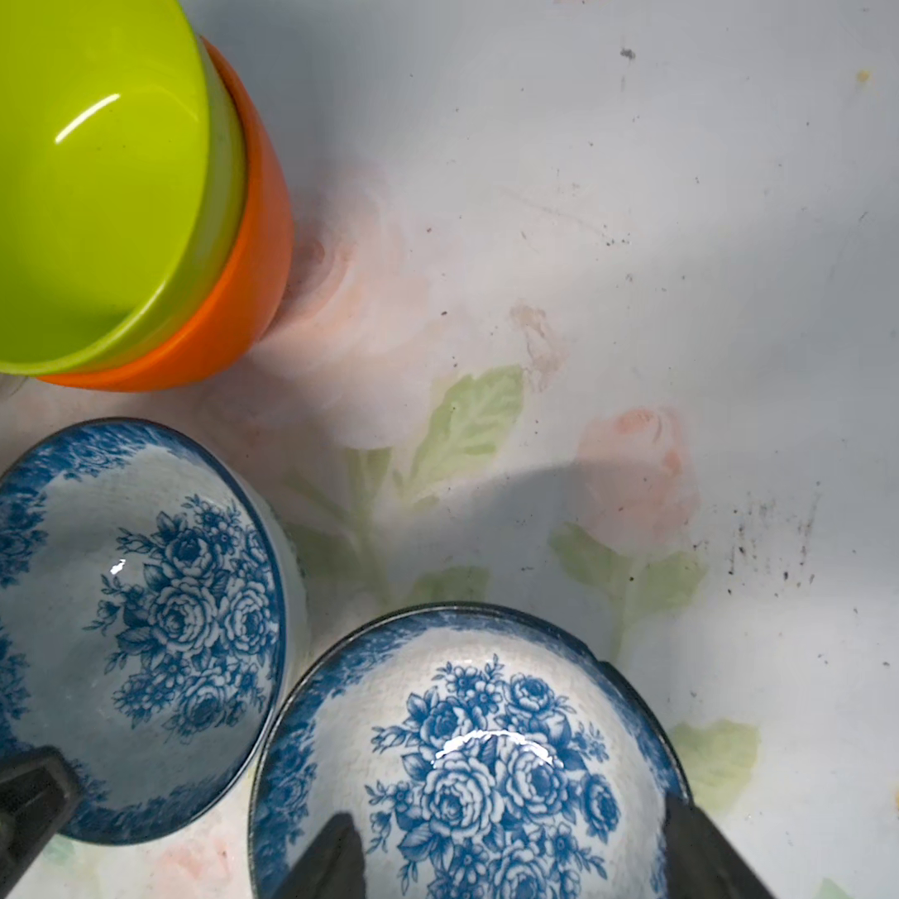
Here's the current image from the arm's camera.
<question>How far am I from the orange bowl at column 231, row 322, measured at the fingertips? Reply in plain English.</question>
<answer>The orange bowl at column 231, row 322 lies roughly 156 mm from the fingertips.</answer>
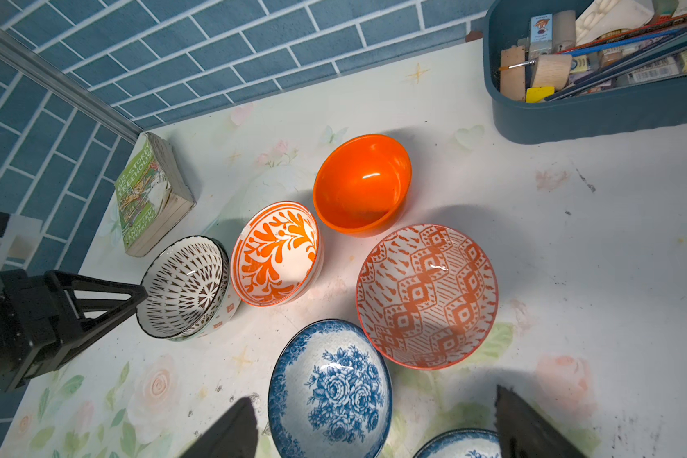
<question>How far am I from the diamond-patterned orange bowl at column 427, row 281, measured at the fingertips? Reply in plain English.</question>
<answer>The diamond-patterned orange bowl at column 427, row 281 lies roughly 195 mm from the fingertips.</answer>
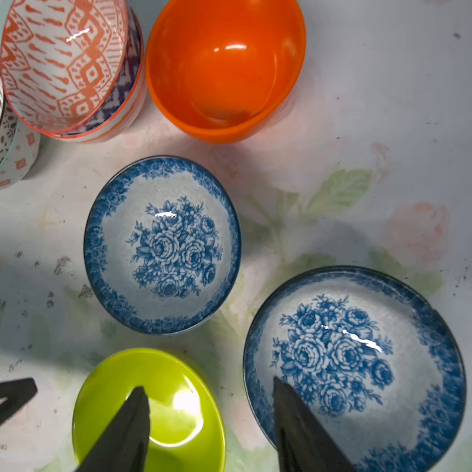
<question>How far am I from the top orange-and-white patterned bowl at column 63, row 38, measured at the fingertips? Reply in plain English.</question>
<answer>The top orange-and-white patterned bowl at column 63, row 38 lies roughly 280 mm from the fingertips.</answer>
